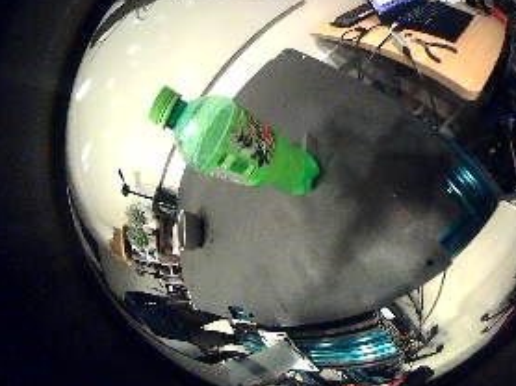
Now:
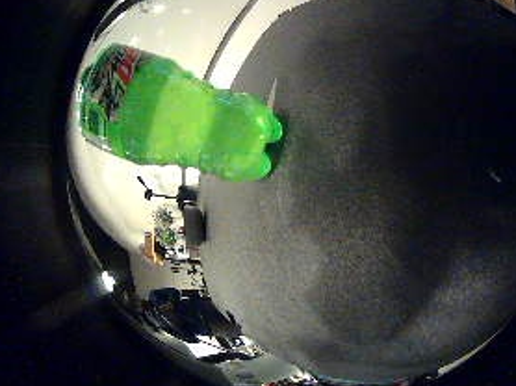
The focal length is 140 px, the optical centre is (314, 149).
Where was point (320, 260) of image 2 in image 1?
[339, 226]
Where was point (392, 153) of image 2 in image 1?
[365, 187]
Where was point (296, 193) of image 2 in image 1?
[326, 200]
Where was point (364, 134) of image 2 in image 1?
[356, 179]
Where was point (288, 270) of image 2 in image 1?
[321, 236]
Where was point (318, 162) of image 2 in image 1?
[337, 187]
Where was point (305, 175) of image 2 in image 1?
[331, 192]
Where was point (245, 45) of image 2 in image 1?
[251, 68]
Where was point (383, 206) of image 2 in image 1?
[362, 203]
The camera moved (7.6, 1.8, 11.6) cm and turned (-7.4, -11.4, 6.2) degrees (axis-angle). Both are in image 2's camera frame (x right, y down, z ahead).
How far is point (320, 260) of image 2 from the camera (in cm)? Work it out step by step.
Match in image 1: (339, 226)
Lens distortion: too large to triangulate
Depth by eye: about 6.3 cm
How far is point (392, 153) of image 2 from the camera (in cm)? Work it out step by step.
Match in image 1: (365, 187)
Lens distortion: too large to triangulate
Depth by eye: about 5.4 cm
